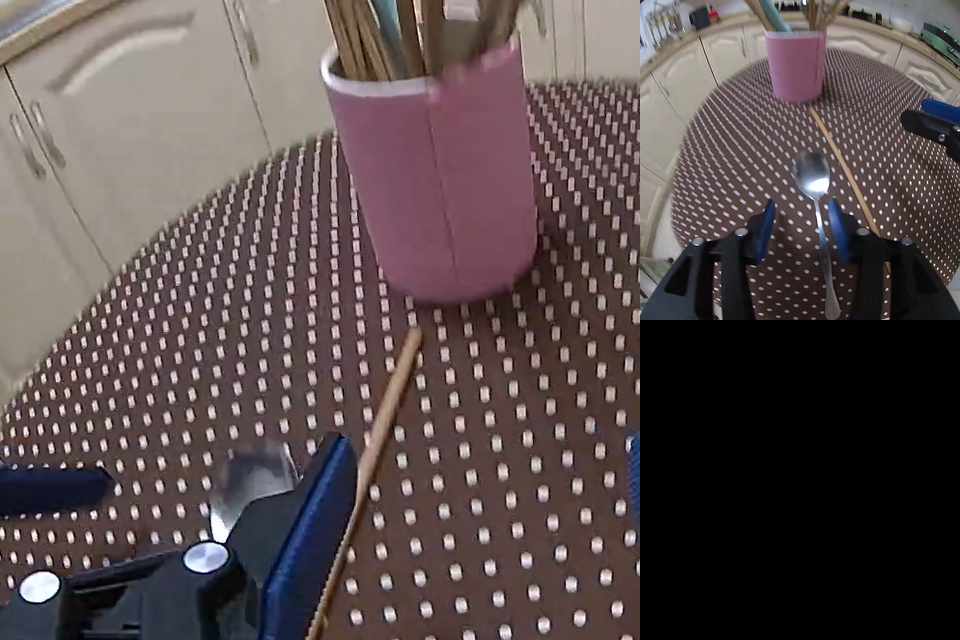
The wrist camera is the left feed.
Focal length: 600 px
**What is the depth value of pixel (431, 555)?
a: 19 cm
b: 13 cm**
a: 19 cm

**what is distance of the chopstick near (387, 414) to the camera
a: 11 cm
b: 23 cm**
b: 23 cm

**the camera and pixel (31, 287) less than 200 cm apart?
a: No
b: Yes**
b: Yes

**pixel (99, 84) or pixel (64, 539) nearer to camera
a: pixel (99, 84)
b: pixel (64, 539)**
b: pixel (64, 539)

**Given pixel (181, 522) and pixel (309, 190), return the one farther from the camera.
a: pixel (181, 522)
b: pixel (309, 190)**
b: pixel (309, 190)

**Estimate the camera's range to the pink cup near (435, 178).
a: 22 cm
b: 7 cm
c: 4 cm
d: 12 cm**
a: 22 cm

